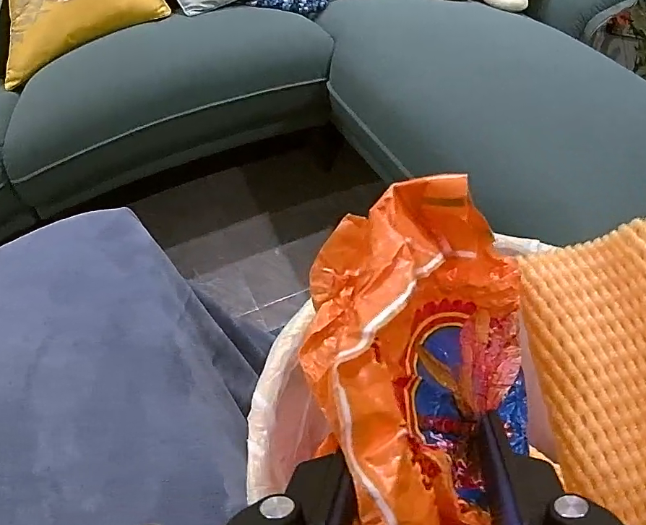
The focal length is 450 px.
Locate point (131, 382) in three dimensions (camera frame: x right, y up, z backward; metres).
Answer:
(-0.132, -0.075, -0.273)

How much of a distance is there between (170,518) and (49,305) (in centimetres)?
20.5

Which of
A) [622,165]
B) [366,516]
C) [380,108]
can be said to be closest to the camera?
[366,516]

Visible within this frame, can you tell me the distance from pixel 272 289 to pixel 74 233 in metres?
0.544

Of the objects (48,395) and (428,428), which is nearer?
(428,428)

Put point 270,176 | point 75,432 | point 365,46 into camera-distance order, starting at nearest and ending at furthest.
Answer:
point 75,432
point 365,46
point 270,176

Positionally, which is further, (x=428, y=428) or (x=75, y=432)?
(x=75, y=432)

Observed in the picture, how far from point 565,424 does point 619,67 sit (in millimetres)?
1037

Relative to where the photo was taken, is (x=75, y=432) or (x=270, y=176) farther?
(x=270, y=176)

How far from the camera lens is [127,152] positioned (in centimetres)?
78.4

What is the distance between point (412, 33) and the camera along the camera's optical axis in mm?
818

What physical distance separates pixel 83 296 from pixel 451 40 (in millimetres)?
800

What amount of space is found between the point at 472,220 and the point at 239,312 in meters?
0.780

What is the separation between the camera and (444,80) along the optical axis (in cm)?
67.6

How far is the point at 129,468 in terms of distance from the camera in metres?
0.232

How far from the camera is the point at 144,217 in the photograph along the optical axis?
1.033m

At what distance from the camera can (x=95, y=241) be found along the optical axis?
365mm

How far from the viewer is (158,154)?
832 millimetres

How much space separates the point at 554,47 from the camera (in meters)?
0.828

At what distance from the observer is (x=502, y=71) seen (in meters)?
0.704

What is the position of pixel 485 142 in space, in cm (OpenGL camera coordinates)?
(21.3, 16.7, -56.2)

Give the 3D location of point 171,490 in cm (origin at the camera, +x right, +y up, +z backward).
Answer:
(-9.4, -12.6, -22.3)

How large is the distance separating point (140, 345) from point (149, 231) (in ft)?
2.557
